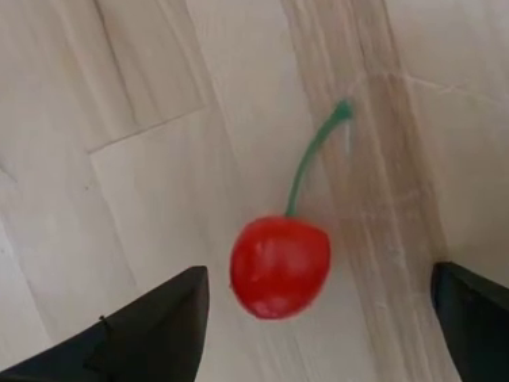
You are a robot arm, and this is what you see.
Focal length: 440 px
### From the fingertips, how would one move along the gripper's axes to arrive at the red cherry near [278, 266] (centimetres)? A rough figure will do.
left 1, up 1 and back 1

